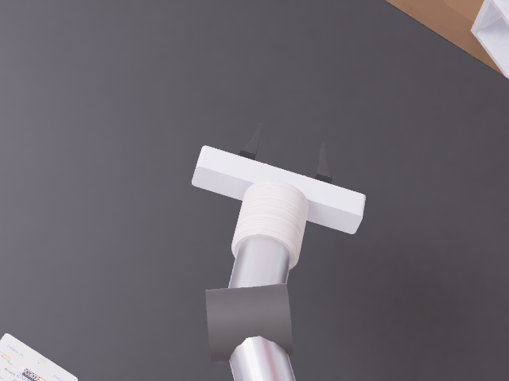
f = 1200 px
camera distance: point <424, 240> less than point <257, 323>?

no

Is point <324, 202> more than 50 inches from where the picture was taken?

no

Estimate the camera's range to point <135, 302>. Answer in inches. Digits only.

46.6

Point <10, 101> — depth, in inches? Digits only.

48.7

Tell me how far it is between point <287, 197> and point <257, 323>. Answer in inches. Digits only.

5.1

What distance is point <287, 197> from the camera at, in inches? Digits only.

38.4

